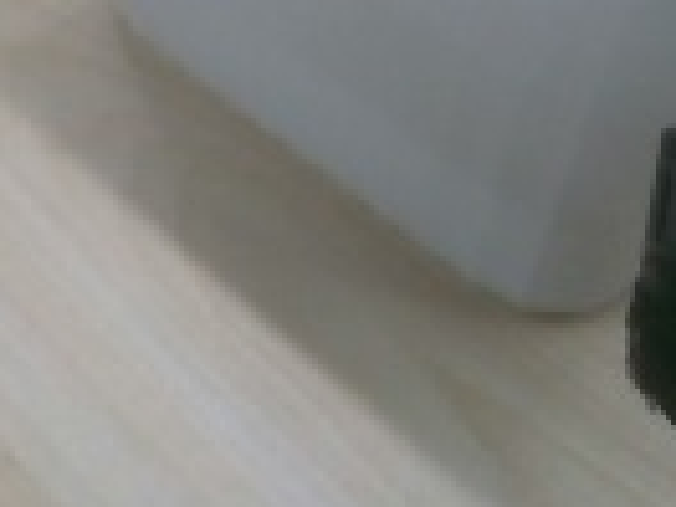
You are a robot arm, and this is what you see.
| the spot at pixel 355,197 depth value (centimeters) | 24.2 |
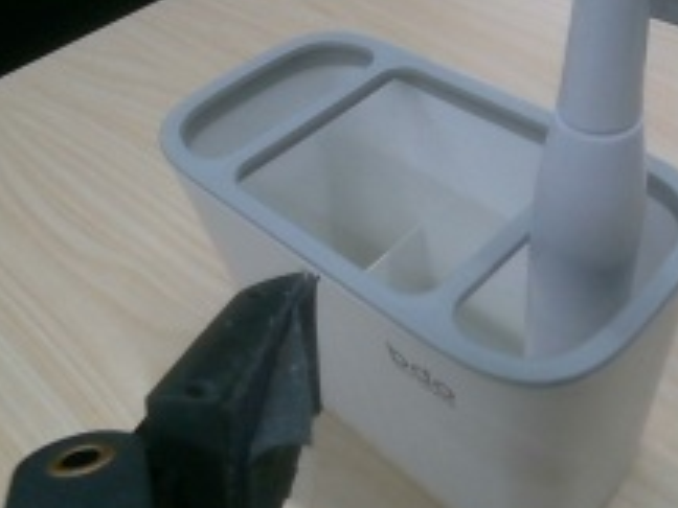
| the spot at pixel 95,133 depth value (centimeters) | 42.3 |
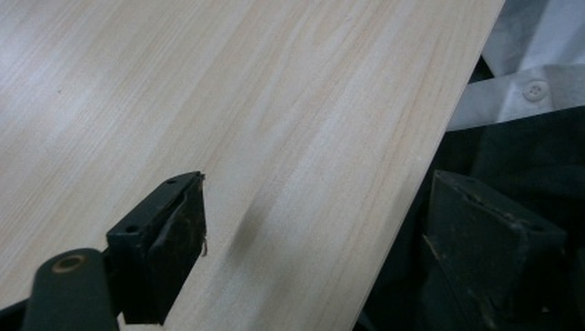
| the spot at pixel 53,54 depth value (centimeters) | 17.3 |
